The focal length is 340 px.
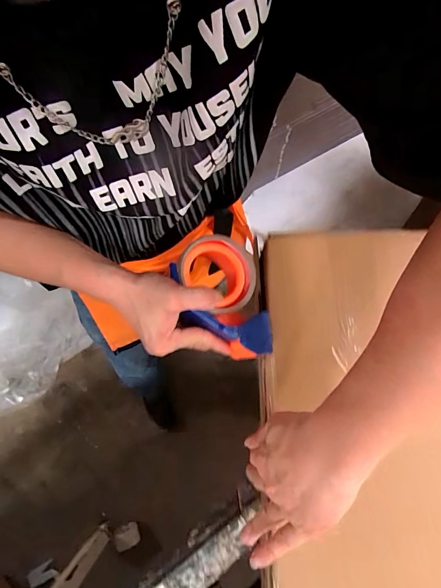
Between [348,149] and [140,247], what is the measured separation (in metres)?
1.327

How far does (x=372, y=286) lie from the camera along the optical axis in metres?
0.383

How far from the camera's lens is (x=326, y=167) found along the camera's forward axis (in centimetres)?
140.4

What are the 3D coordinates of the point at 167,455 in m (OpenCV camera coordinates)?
(-0.196, 0.597, 1.257)

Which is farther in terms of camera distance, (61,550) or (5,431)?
(5,431)

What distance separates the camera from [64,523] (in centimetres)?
123.0

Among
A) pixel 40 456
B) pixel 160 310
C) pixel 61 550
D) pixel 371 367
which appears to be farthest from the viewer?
pixel 40 456

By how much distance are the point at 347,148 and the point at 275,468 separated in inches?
56.55

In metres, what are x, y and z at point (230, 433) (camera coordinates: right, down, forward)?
(0.037, 0.532, 1.296)

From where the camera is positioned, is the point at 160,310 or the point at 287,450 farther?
the point at 160,310

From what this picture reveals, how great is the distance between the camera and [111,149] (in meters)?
0.267

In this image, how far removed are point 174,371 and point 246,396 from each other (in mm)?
302

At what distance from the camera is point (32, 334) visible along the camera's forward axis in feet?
4.033

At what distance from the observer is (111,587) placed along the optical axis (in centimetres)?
106.2

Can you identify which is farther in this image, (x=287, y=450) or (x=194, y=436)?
(x=194, y=436)

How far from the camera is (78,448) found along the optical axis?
1311mm

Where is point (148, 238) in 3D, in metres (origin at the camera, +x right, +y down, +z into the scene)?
(-0.078, -0.060, 0.369)

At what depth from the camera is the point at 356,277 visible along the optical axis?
0.385 m

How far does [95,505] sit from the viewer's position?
1.248 meters

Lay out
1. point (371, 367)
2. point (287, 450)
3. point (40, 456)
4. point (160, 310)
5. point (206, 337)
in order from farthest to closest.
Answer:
point (40, 456) > point (206, 337) > point (160, 310) > point (287, 450) > point (371, 367)

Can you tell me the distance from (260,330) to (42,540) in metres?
1.379

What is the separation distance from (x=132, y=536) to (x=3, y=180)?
131.3 cm

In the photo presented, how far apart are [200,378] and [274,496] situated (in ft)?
3.460
